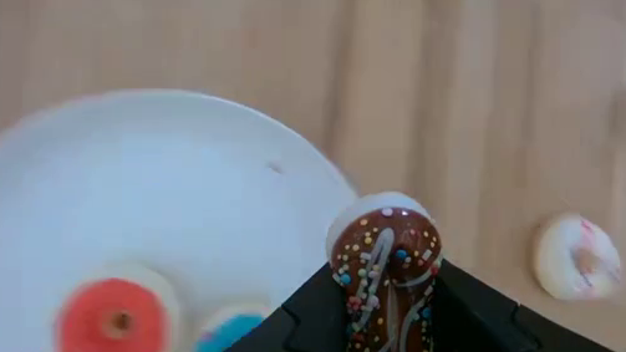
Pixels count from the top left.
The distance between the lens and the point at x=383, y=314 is 8.3 cm.
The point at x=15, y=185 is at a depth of 18.7 cm.
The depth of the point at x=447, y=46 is 23.8 cm.
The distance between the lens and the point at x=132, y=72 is 20.8 cm.
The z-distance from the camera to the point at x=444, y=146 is 22.8 cm.
